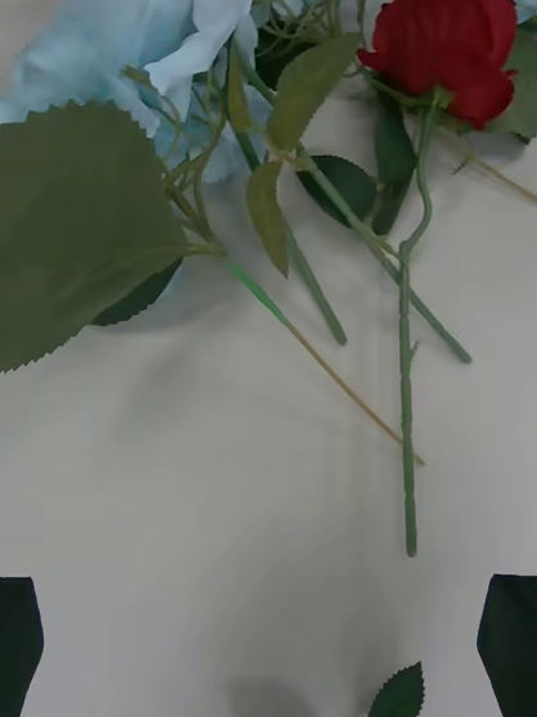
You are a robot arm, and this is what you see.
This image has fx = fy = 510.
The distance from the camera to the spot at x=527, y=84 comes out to 35 cm.
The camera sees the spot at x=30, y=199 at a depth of 13 cm.
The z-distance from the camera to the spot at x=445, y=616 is 31 cm.
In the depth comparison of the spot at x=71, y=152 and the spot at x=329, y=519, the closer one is the spot at x=71, y=152.
